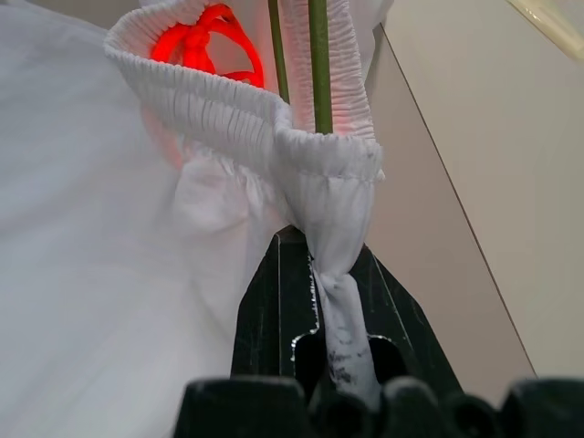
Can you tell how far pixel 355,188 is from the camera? Seen from the camera, pixel 355,188 lies at a depth of 6.3 centimeters.
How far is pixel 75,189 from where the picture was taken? The range from the camera to pixel 75,189 is 21.1 centimeters.
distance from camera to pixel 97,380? Pixel 97,380 lies at roughly 17.8 centimeters from the camera.
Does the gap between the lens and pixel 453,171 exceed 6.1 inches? yes
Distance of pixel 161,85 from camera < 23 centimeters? yes
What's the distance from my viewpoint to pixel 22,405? The distance from the camera to pixel 22,405 is 16.6 centimeters.
